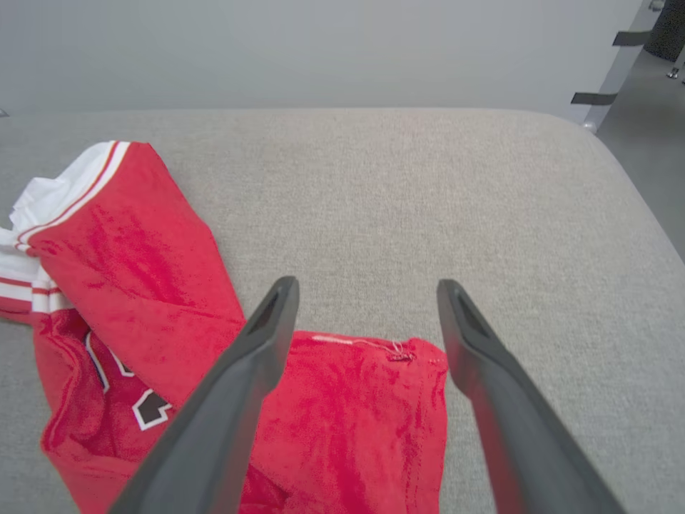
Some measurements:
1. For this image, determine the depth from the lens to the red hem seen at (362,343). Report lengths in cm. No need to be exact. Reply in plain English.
About 22 cm.
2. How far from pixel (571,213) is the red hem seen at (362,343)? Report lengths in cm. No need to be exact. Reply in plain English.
Approximately 22 cm.
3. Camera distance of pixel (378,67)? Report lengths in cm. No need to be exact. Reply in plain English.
56 cm or so.
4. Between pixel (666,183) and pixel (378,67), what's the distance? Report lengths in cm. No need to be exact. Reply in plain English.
It's about 93 cm.
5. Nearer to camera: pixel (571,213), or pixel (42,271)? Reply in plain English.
It looks like pixel (42,271) is nearer.
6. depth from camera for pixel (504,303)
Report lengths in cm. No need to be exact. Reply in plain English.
24 cm, roughly.
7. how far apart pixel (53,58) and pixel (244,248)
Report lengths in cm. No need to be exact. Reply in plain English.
It's about 66 cm.
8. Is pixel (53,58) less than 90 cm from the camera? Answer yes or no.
yes
